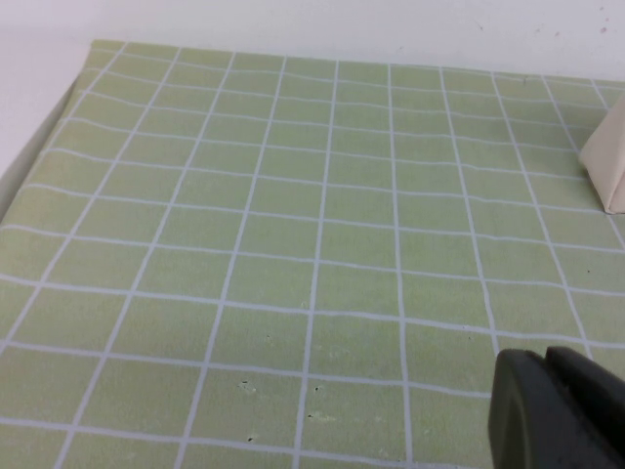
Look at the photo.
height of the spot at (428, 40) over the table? roughly 2.1 centimetres
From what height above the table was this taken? roughly 24.8 centimetres
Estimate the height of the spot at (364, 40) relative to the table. roughly 1.7 centimetres
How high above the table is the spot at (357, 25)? roughly 3.1 centimetres
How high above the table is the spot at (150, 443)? roughly 0.0 centimetres
